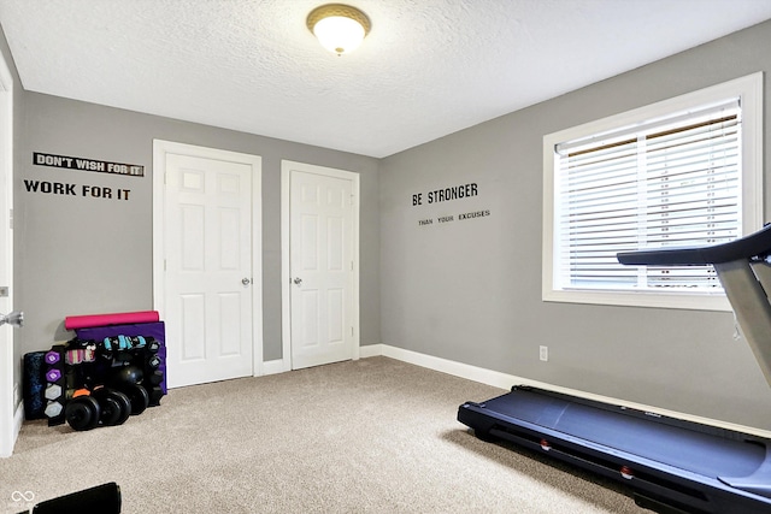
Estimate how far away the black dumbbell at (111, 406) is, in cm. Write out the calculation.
Opposite edges: (94, 390), (127, 419)
Physical size ≈ 31.3 cm
Size in the image = √((127 − 94)² + (419 − 390)²) = 44 px
Focal length ≈ 410 px
Depth = focal length × physical size / size in the image = 410 × 31.3 / 44 = 291.7 cm
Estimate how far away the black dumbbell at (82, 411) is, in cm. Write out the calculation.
Opposite edges: (64, 413), (100, 413)
Physical size ≈ 24.1 cm
Size in the image = 100 − 64 = 36 px
Depth = focal length × physical size / size in the image = 410 × 24.1 / 36 = 274.5 cm
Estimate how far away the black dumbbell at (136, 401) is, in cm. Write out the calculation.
Opposite edges: (136, 384), (136, 415)
Physical size ≈ 23.0 cm
Size in the image = 415 − 384 = 31 px
Depth = focal length × physical size / size in the image = 410 × 23.0 / 31 = 304.2 cm
